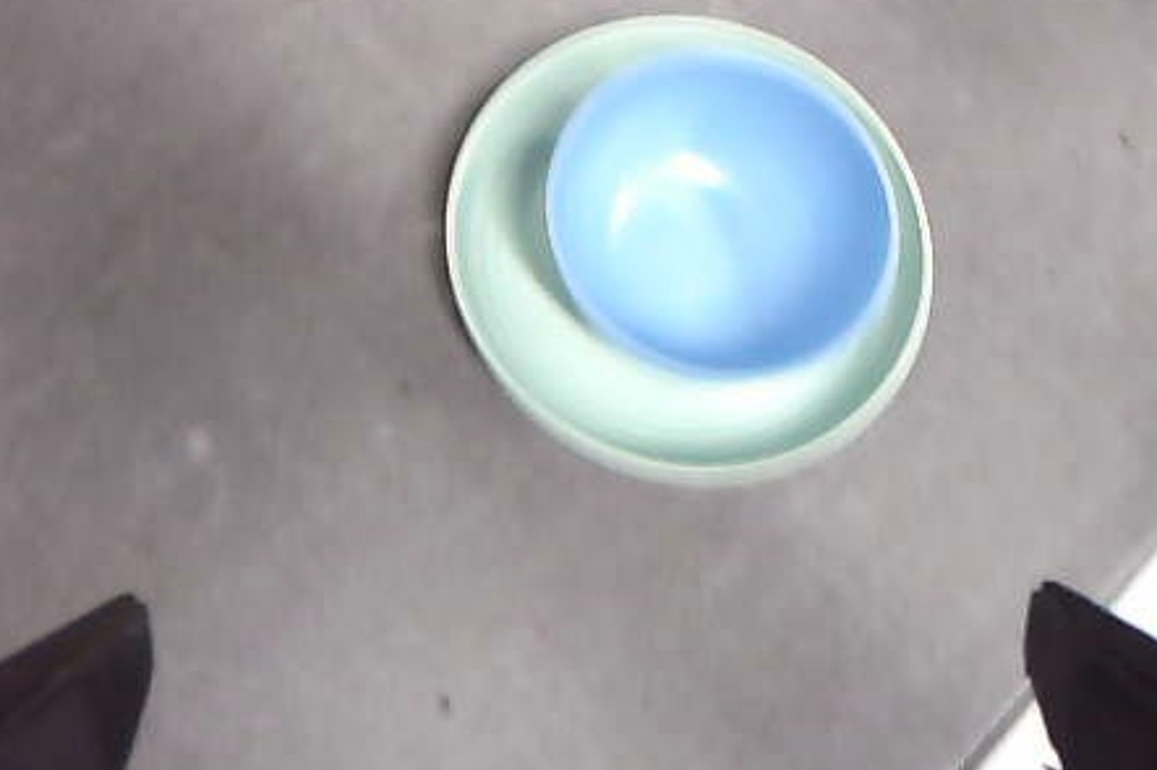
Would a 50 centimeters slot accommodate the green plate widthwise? Yes
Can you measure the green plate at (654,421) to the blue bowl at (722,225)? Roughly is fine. 9 centimeters
